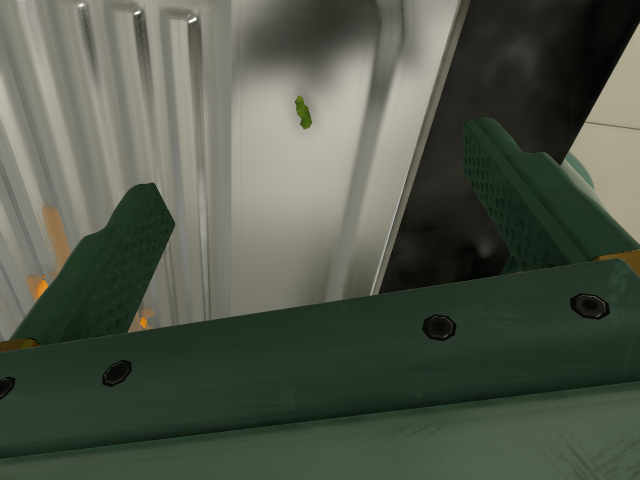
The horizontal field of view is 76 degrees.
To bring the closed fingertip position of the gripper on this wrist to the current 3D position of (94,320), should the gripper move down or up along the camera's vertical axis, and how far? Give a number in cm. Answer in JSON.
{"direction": "down", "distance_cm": 4.4}

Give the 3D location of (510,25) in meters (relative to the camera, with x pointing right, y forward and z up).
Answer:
(0.082, 0.176, 0.092)

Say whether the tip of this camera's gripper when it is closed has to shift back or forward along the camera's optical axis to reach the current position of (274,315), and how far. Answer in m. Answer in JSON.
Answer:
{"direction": "back", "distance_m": 0.083}

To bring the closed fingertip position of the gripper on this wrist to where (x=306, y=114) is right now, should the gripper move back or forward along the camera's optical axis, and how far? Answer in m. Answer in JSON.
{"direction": "forward", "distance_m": 0.048}

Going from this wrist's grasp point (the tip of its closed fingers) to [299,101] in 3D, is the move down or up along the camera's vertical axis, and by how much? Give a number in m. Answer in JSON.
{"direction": "up", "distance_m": 0.043}

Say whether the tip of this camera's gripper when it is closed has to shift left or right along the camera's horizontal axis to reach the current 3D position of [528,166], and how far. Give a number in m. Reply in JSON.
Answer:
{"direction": "right", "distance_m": 0.059}

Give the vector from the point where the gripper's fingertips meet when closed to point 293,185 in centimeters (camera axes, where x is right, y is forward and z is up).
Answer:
(-1.0, 7.6, 0.7)

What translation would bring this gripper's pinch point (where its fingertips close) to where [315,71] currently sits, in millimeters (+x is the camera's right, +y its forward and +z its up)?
(2, 39, 55)

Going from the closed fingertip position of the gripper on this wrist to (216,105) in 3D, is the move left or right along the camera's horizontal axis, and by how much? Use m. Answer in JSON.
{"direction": "left", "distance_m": 0.046}

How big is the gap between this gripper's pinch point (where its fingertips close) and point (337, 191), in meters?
0.08

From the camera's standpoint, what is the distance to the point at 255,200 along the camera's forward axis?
232 mm

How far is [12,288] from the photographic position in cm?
27.4

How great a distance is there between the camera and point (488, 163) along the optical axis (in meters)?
0.12

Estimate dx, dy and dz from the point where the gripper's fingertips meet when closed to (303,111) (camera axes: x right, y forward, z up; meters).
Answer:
(-0.004, 0.047, 0.039)

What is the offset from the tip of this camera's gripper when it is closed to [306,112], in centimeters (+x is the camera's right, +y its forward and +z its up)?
(-0.2, 4.8, 3.8)

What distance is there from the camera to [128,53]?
7.28 inches

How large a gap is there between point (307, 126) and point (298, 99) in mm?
14

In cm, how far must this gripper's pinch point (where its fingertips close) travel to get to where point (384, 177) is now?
7.9
